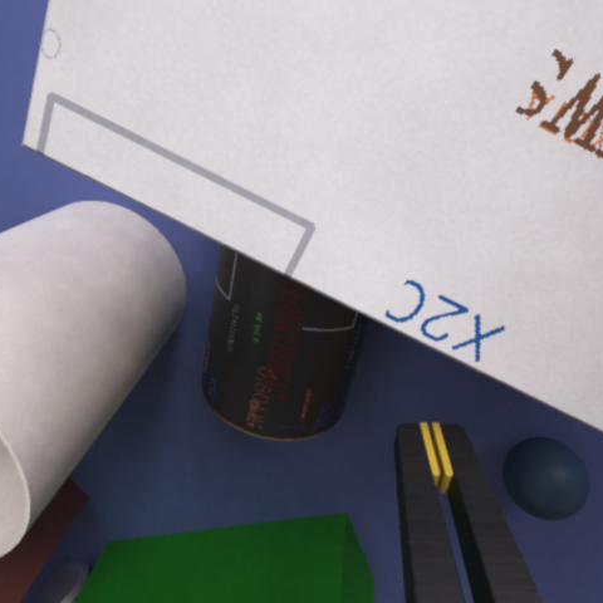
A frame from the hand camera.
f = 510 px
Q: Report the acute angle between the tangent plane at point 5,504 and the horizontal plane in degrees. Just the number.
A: 90
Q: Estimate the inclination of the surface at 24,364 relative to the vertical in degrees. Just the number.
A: 0
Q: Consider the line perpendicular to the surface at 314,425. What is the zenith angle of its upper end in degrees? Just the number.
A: 39
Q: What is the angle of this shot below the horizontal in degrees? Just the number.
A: 63
